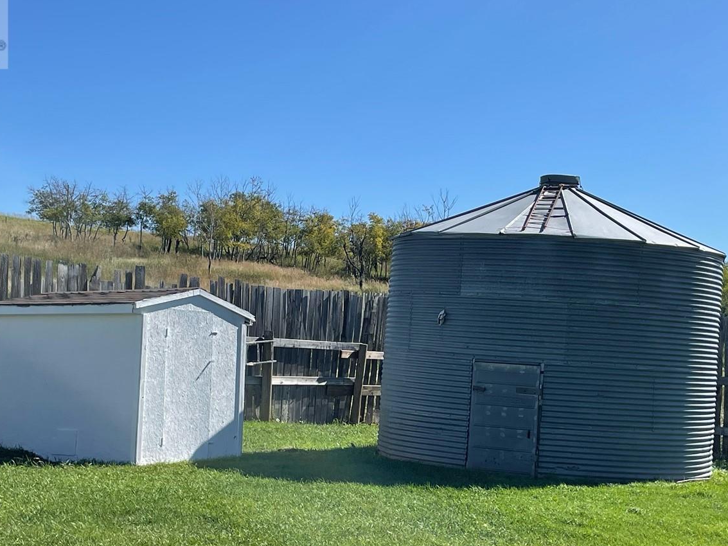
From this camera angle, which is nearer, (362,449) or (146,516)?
(146,516)

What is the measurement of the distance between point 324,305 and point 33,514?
32.7 ft

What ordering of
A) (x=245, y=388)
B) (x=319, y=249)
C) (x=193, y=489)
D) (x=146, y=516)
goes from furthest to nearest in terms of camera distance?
1. (x=319, y=249)
2. (x=245, y=388)
3. (x=193, y=489)
4. (x=146, y=516)

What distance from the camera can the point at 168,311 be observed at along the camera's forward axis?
11669 mm

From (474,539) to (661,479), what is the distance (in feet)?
16.9

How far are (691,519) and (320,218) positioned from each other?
4229cm

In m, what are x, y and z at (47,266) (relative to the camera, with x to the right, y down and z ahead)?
(-4.69, -0.08, 13.72)

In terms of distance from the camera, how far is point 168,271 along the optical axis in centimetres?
4200

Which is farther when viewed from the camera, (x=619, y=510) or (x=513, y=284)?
(x=513, y=284)

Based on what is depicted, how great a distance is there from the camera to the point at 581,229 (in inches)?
487

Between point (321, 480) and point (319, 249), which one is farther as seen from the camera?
point (319, 249)

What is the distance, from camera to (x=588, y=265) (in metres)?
12.0

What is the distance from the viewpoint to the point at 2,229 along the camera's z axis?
47386mm

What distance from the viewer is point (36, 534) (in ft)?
23.9

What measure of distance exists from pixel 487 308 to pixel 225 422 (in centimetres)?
394

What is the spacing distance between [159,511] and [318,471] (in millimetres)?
3218

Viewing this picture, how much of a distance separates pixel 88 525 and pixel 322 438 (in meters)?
7.28

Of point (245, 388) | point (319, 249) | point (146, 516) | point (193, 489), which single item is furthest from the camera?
point (319, 249)

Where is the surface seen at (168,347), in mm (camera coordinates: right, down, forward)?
(-2495, 961, 11696)

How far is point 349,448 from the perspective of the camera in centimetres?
1380

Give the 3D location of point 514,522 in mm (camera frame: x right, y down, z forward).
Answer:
(1444, 2399, 8575)

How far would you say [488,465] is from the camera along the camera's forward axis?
12.0m

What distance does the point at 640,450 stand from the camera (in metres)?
11.8
